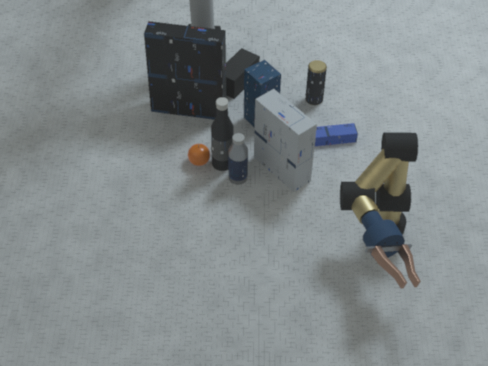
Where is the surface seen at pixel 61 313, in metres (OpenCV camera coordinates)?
(-0.432, 0.308, 2.090)

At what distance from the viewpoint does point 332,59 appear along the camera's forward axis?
270.0cm

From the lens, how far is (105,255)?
2203mm

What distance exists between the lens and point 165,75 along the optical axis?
2.423m

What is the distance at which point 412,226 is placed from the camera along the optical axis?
2277 millimetres

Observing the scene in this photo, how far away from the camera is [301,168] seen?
7.533 ft

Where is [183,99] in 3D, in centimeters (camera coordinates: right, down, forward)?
(-17.0, -23.4, 248.0)

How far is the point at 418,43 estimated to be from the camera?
2.753 meters

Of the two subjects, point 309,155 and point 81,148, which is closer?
point 309,155

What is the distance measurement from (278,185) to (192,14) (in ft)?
1.805

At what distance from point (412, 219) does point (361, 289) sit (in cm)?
26.8

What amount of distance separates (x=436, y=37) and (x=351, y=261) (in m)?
0.932

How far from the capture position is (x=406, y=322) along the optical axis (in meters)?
2.087

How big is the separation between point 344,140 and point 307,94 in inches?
7.39

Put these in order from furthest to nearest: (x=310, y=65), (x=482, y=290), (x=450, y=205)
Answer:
(x=310, y=65), (x=450, y=205), (x=482, y=290)

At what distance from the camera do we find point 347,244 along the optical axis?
7.334 feet

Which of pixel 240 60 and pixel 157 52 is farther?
pixel 240 60
